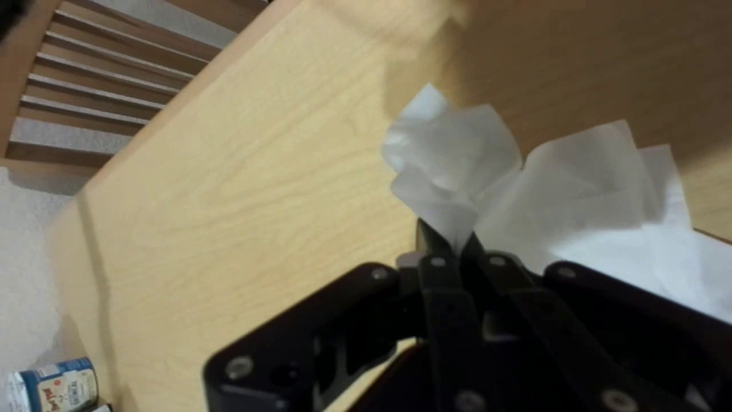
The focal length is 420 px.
measured depth of the blue-and-white cylindrical can at (x=58, y=386) - 22 inches
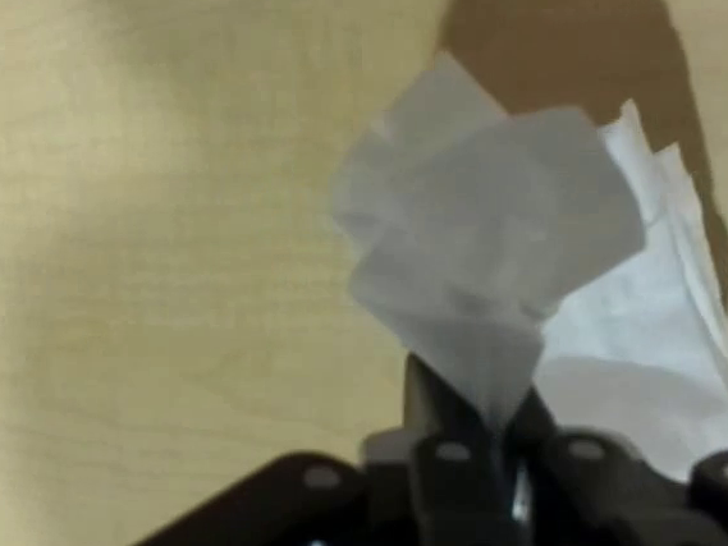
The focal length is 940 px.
measured depth of the towel at (x=482, y=225) - 6 inches
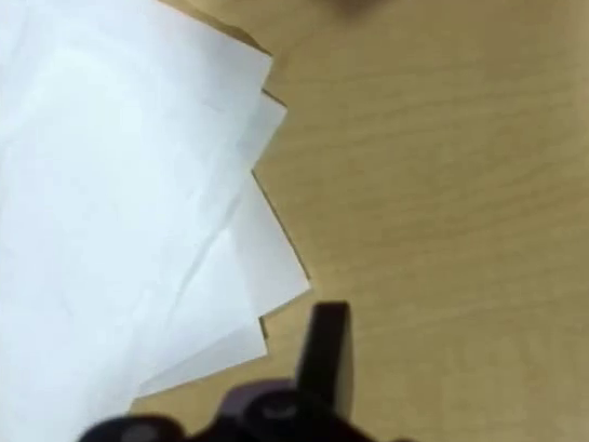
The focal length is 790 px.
measured depth of the spot at (x=387, y=133) - 13 inches
